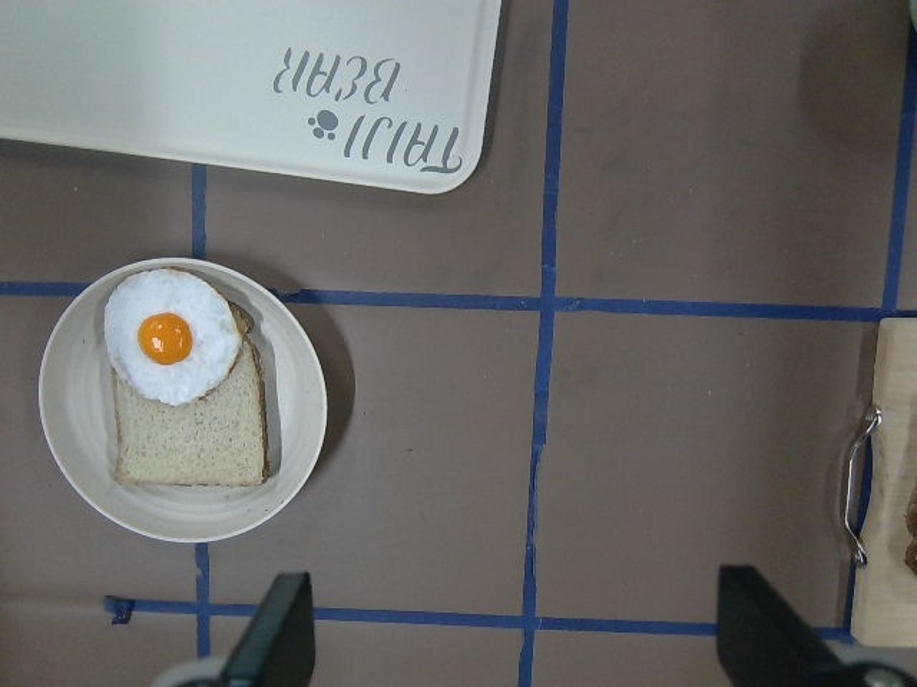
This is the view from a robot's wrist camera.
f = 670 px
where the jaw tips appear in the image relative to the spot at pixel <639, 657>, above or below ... above
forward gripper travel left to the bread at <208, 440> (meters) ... 0.300
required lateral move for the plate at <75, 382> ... left
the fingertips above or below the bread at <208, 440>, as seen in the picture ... below
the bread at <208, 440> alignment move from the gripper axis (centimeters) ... 18.9 left, 4.3 down
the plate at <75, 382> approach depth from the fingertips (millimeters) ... 307
